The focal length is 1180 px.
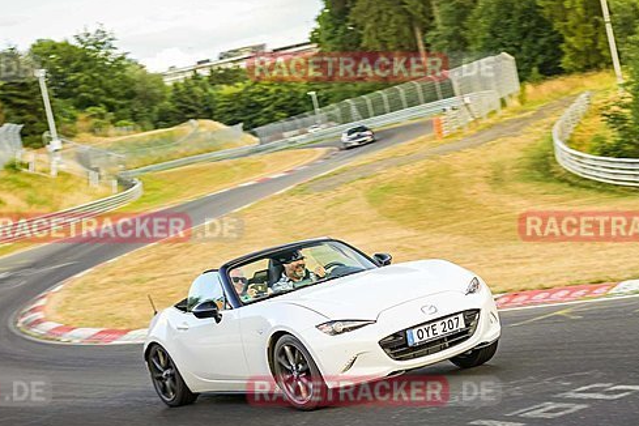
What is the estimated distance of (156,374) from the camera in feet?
39.4

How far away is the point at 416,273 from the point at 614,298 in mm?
4134

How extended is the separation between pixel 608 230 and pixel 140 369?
11087 millimetres

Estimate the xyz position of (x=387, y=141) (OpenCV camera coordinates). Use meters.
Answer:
(3.35, -3.50, 58.24)

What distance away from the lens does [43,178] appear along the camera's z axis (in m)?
54.3

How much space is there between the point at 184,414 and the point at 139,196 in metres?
46.2

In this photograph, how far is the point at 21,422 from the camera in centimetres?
1221

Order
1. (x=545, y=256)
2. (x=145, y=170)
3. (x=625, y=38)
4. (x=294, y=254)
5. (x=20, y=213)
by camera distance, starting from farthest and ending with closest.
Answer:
1. (x=145, y=170)
2. (x=20, y=213)
3. (x=625, y=38)
4. (x=545, y=256)
5. (x=294, y=254)

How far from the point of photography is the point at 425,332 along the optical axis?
9.37 meters

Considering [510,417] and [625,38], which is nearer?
[510,417]

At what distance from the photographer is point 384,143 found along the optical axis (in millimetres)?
57810

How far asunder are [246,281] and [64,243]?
30382mm

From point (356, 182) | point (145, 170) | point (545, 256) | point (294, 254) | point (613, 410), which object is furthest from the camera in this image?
point (145, 170)

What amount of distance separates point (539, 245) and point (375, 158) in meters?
25.5

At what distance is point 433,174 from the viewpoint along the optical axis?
124ft

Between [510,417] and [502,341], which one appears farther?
[502,341]

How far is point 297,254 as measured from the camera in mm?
10883

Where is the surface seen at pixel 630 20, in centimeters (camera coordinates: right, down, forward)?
(850, -527, 3217)

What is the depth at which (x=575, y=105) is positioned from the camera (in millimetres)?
41794

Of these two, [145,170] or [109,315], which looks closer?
[109,315]

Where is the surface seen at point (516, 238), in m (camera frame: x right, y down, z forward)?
(4.02, 0.52, 23.93)

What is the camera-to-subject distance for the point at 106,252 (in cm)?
3554

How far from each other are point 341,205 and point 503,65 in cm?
2020
